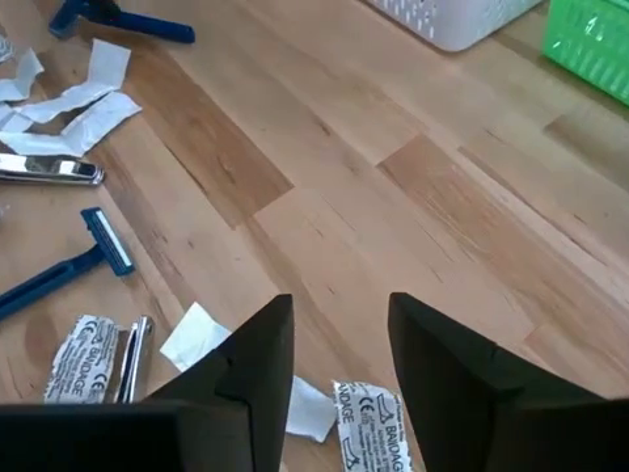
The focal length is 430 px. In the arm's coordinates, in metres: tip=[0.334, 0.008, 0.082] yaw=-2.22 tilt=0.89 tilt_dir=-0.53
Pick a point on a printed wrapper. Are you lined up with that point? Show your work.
Printed wrapper: at (367, 413)
Going straight down, the gripper lands at: (360, 381)
Gap right in the image ≈ 0.002 m
Gap up in the image ≈ -0.015 m
Image right, in the arm's axes = (cos(yaw), sin(yaw)) = (cos(-2.22), sin(-2.22)) = (-0.605, -0.797)
Image up, in the arm's axes = (-sin(yaw), cos(yaw)) = (0.797, -0.605)
Move = gap right × image right + gap up × image up = 0.002 × (-0.605, -0.797) + (-0.015) × (0.797, -0.605) = (-0.013, 0.007) m
New position = tip + move = (0.334, 0.008) + (-0.013, 0.007) = (0.321, 0.015) m
Length of the move = √((-0.013)² + 0.007²) = 0.015 m
Lined up (within 0.02 m)? 0.015 < 0.02, so yes
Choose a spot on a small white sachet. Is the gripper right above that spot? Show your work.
Small white sachet: at (190, 337)
Going straight down, the gripper lands at: (360, 381)
Gap right in the image ≈ -0.077 m
Gap up in the image ≈ 0.019 m
Image right, in the arm's axes = (cos(yaw), sin(yaw)) = (cos(-2.22), sin(-2.22)) = (-0.605, -0.797)
Image up, in the arm's axes = (-sin(yaw), cos(yaw)) = (0.797, -0.605)
Move = gap right × image right + gap up × image up = -0.077 × (-0.605, -0.797) + 0.019 × (0.797, -0.605) = (0.062, 0.050) m
New position = tip + move = (0.334, 0.008) + (0.062, 0.050) = (0.396, 0.058) m
Length of the move = √(0.062² + 0.050²) = 0.080 m
Lined up (within 0.02 m)? 0.080 ≥ 0.02, so no
